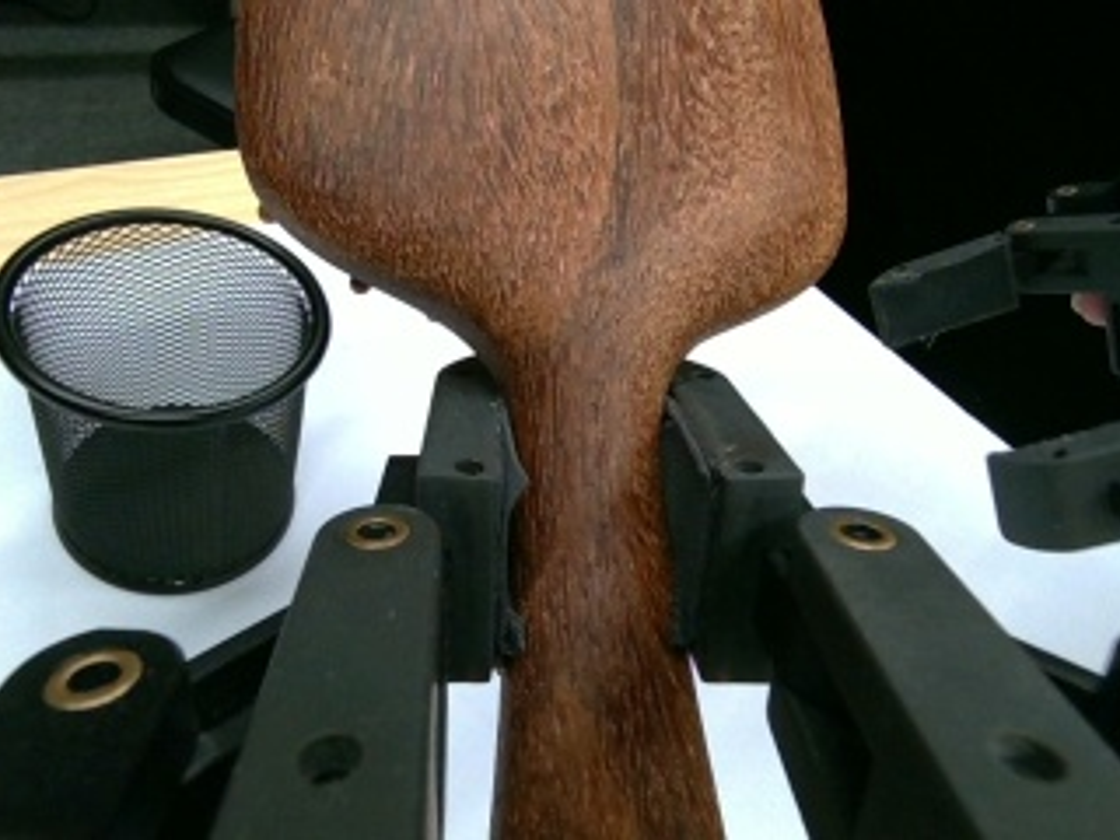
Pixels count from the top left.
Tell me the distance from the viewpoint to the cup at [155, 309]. Around 9.8 inches.
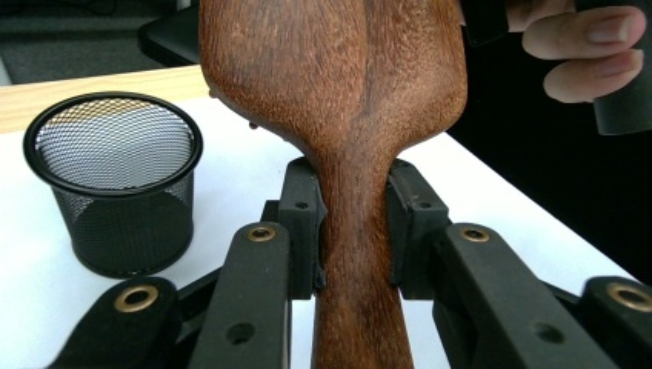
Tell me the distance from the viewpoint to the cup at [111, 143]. Around 8.8 inches.
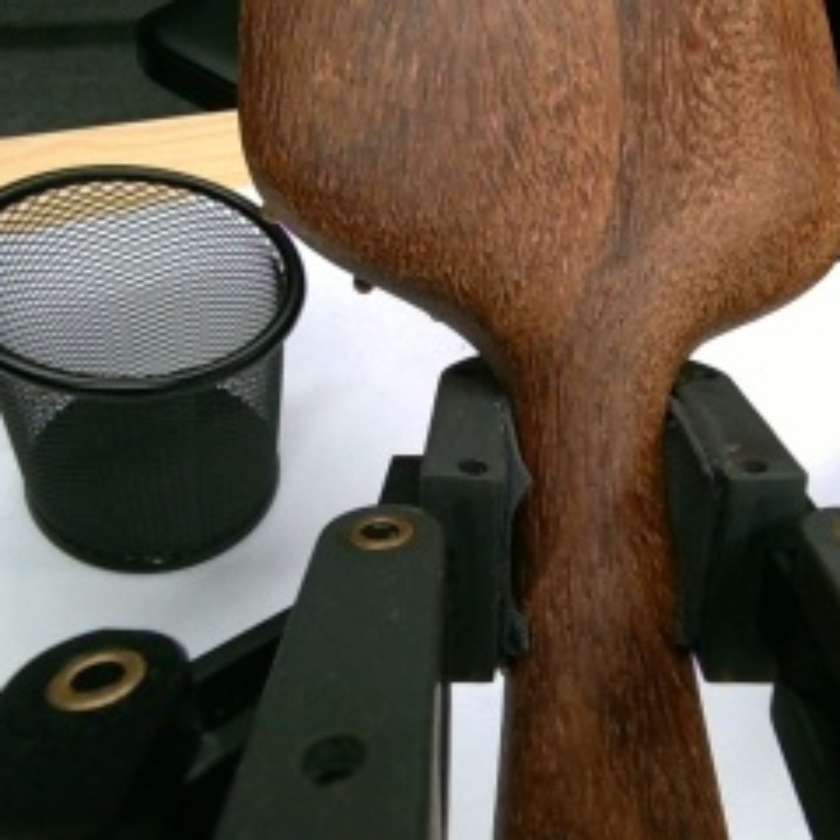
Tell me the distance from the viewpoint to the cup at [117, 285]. Around 9.5 inches.
